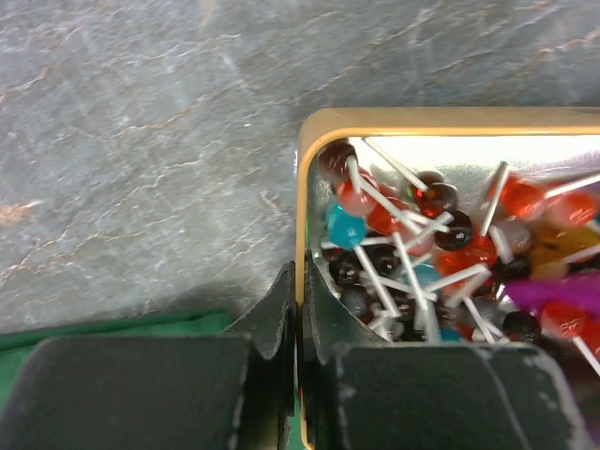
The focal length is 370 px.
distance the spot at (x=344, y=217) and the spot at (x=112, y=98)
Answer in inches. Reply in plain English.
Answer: I'd say 5.1 inches.
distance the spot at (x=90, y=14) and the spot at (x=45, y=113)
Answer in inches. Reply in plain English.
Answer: I'd say 2.2 inches.
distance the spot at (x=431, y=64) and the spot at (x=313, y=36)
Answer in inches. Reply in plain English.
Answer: I'd say 2.1 inches.
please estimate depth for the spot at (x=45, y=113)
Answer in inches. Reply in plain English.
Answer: 7.4 inches.
